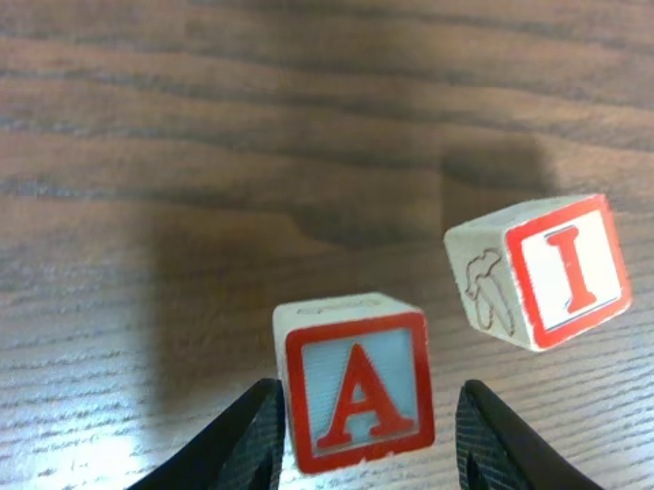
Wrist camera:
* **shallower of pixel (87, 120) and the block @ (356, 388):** The block @ (356, 388)
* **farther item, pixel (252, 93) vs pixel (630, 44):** Pixel (630, 44)
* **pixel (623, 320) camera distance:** 13.6cm
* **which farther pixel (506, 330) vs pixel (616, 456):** Pixel (616, 456)
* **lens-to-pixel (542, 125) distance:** 12.9cm
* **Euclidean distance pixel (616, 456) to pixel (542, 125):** 11.1cm
